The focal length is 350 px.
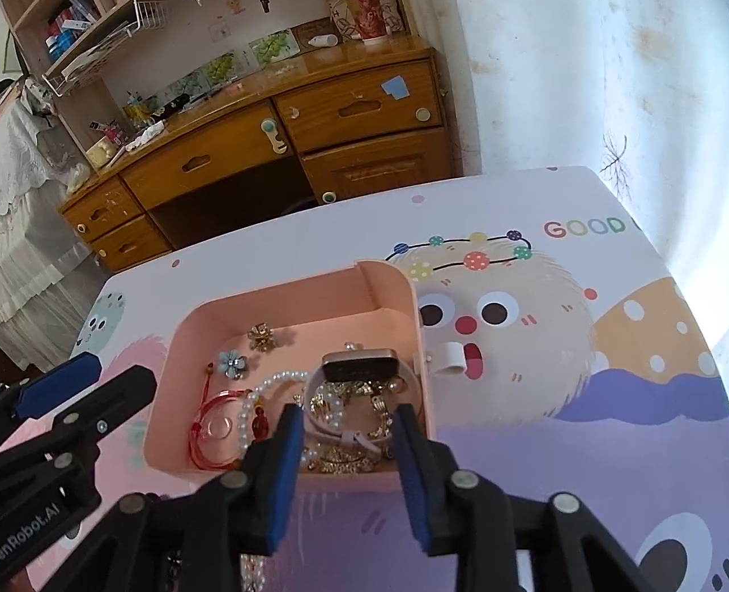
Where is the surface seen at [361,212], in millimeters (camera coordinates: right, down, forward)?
(-2, -83, 336)

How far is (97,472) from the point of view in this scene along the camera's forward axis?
0.215m

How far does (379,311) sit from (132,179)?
87.7 cm

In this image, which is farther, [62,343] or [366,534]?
[62,343]

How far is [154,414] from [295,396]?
0.097m

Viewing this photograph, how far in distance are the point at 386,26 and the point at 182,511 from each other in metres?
0.962

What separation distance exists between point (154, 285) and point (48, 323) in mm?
1333

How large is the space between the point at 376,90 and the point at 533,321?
0.603 m

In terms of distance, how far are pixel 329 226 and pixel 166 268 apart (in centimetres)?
21.9

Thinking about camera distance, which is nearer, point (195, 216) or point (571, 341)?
point (571, 341)

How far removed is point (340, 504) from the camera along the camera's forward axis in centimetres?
16.8

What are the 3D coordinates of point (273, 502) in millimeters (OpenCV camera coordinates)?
(-20, 47, 67)

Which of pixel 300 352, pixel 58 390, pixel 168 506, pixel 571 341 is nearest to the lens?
pixel 168 506

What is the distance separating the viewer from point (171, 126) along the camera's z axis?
0.736m

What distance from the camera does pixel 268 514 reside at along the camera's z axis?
6.3 cm

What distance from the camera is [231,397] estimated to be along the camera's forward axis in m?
0.228

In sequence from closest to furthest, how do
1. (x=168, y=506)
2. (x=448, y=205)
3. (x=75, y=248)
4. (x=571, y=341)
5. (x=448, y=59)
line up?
(x=168, y=506), (x=571, y=341), (x=448, y=205), (x=448, y=59), (x=75, y=248)

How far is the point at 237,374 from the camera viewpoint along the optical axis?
0.238 meters

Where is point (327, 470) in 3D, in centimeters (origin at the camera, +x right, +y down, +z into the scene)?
(-1.8, 8.7, 15.8)

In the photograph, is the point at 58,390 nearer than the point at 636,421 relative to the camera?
Yes

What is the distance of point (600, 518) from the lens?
4.82 inches

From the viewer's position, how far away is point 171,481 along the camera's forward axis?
19.8cm

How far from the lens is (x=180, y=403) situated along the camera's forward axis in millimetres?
212
